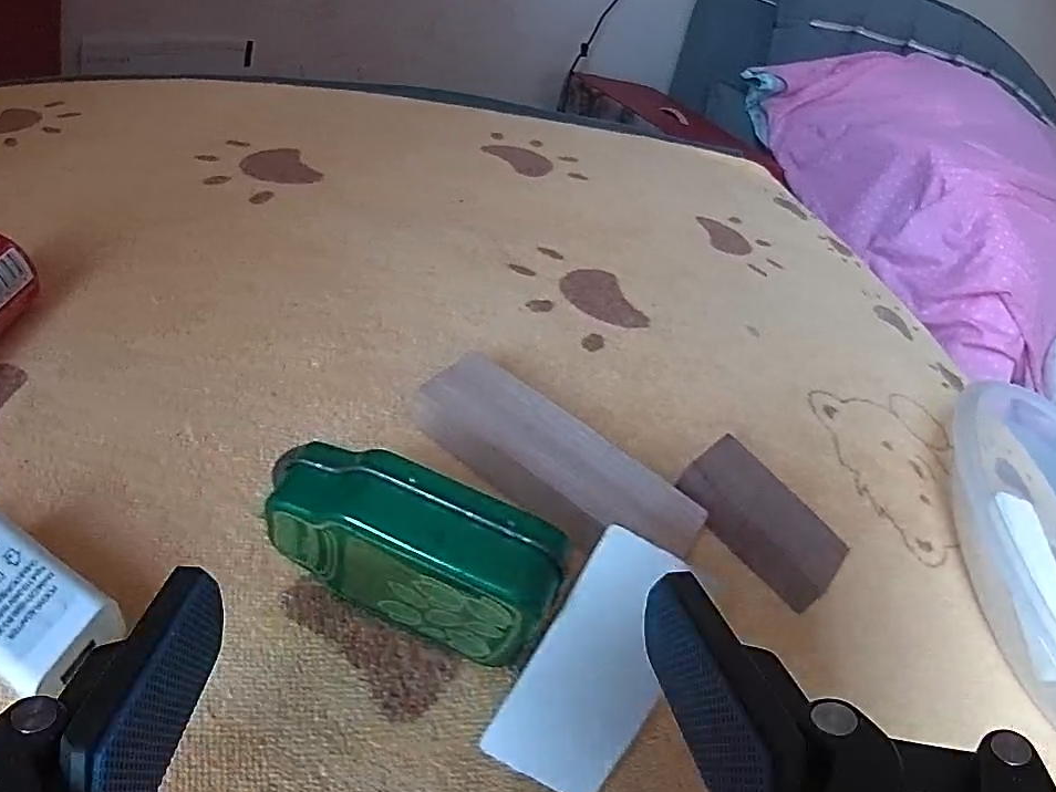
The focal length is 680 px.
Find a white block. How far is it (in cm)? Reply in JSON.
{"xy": [585, 675], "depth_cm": 13.7}
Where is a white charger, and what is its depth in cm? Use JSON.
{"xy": [9, 608], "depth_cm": 11.8}
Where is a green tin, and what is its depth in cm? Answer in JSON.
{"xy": [418, 553], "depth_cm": 13.2}
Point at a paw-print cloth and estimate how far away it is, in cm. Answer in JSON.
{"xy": [319, 310], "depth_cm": 24.2}
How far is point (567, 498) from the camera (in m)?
0.182
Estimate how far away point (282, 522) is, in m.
0.147
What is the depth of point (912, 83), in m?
1.219
